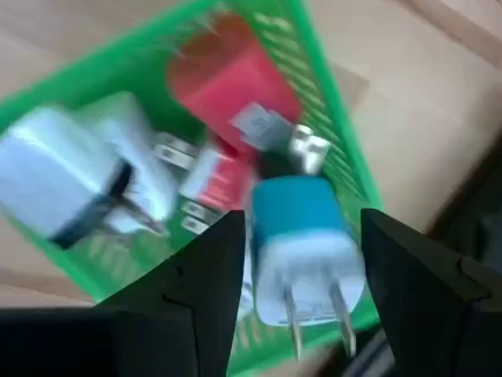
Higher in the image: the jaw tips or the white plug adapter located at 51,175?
the white plug adapter located at 51,175

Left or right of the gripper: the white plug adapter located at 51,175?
left

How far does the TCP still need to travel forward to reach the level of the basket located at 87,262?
0.021 m

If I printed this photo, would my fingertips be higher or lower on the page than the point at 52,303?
higher

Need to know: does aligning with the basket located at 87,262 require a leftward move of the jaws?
yep

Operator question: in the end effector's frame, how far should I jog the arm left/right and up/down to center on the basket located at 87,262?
0.080 m left; 0.027 m down

